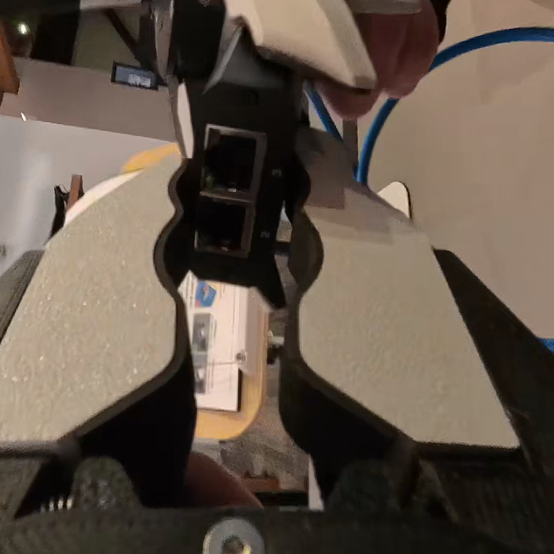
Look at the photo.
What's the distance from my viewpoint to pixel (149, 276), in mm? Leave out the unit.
87

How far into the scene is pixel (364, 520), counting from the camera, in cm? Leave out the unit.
5.7

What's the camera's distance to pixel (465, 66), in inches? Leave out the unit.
18.9

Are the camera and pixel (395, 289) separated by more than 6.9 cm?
yes

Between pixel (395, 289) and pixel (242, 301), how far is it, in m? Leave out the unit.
0.431

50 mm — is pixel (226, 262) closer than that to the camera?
no

